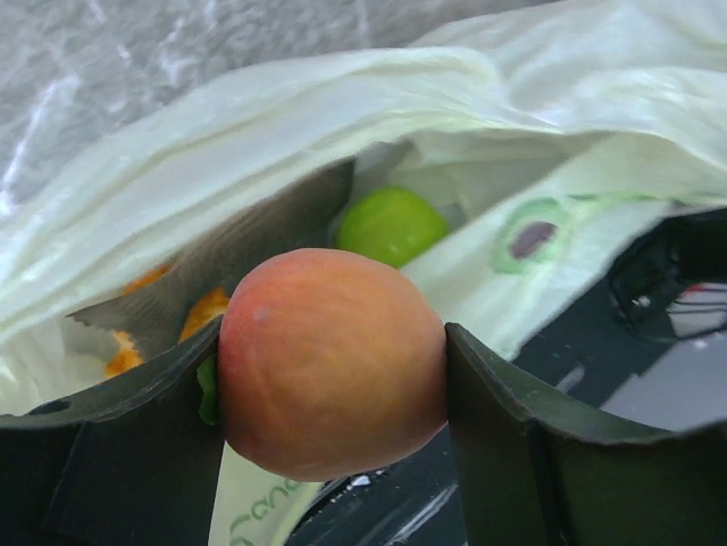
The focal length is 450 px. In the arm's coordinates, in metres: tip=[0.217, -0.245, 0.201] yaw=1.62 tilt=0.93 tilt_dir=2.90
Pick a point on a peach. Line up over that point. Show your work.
Peach: at (332, 361)
Spot straight below the gripper: (344, 328)
Error right in the image ≈ -0.017 m
Error up in the image ≈ -0.002 m
Image right, in the arm's axes = (cos(yaw), sin(yaw)) = (cos(1.62), sin(1.62)) = (-0.049, 0.999)
Image up, in the arm's axes = (-sin(yaw), cos(yaw)) = (-0.999, -0.049)
Move = error right · image right + error up · image up = -0.017 · (-0.049, 0.999) + (-0.002) · (-0.999, -0.049) = (0.003, -0.017) m
New position = tip + move = (0.217, -0.245) + (0.003, -0.017) = (0.220, -0.262) m
Distance to move = √(0.003² + (-0.017)²) = 0.017 m
Lined up before moving (within 0.02 m)? 0.017 < 0.02, so yes
